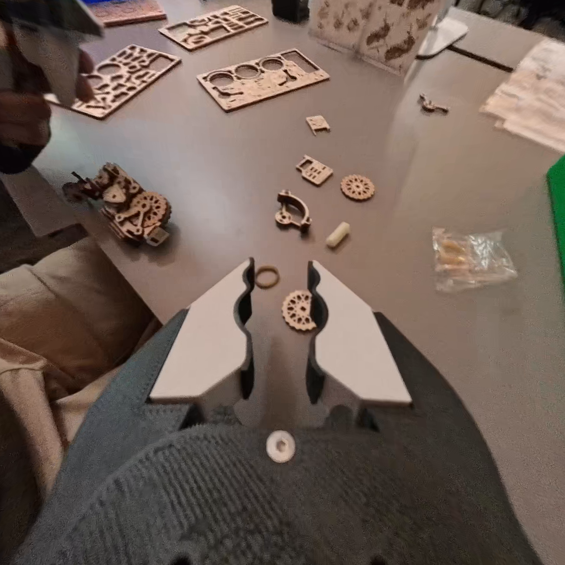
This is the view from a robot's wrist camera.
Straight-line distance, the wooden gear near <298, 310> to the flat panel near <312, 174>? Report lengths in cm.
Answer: 15.0
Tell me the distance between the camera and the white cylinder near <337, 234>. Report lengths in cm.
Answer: 20.7
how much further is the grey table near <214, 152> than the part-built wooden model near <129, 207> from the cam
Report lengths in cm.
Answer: 6.1
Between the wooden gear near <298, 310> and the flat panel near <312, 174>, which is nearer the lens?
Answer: wooden gear
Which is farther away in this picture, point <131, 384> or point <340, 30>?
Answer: point <340, 30>
